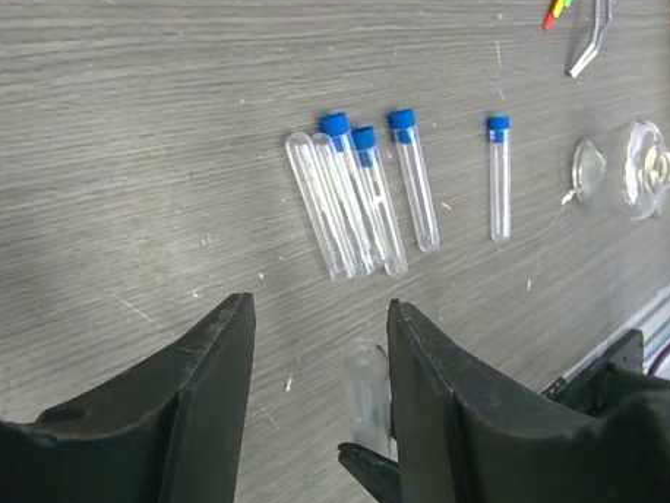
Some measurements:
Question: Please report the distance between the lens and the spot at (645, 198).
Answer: 0.448 meters

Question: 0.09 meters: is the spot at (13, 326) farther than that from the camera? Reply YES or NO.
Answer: YES

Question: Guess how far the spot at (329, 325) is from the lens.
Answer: 0.297 meters

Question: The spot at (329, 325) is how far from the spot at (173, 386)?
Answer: 0.214 meters

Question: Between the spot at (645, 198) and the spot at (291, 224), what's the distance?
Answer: 0.318 meters

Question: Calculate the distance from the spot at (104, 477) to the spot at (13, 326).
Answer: 0.170 meters

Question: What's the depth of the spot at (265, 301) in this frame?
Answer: 0.267 meters

